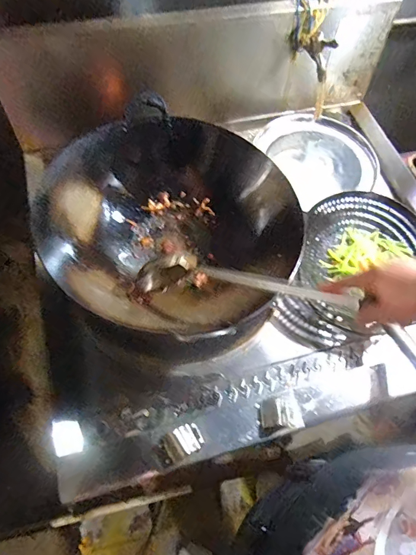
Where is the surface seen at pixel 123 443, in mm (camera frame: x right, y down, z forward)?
(-146, 288, 682)

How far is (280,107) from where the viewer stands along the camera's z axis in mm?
1069

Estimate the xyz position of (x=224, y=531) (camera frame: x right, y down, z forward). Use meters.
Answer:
(0.048, 0.753, 1.169)

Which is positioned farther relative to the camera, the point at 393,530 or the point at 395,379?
the point at 395,379

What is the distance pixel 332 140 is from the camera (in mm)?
1026

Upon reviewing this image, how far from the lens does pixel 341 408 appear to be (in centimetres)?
70.4

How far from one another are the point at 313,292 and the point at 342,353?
325 mm

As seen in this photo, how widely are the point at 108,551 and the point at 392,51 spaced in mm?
1736

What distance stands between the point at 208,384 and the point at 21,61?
79.7 cm

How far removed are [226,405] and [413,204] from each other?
686 millimetres

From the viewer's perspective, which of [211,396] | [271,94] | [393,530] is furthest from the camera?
[271,94]

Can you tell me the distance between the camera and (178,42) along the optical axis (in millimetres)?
919

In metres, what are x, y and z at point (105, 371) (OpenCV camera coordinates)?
(-0.199, 0.182, 0.763)

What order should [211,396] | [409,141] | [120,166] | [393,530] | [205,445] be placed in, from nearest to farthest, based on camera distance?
1. [393,530]
2. [205,445]
3. [211,396]
4. [120,166]
5. [409,141]

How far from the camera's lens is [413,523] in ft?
0.798

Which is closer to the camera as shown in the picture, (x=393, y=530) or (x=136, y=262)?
(x=393, y=530)

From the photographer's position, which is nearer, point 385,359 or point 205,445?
point 205,445

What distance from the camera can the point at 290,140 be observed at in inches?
40.69

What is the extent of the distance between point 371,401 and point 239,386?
240 millimetres

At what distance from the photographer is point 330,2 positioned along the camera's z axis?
0.901 meters

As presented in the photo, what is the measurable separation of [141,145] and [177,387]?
0.494m

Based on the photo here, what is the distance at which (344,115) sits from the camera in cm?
111.3

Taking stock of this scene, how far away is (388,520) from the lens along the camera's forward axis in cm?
25.5
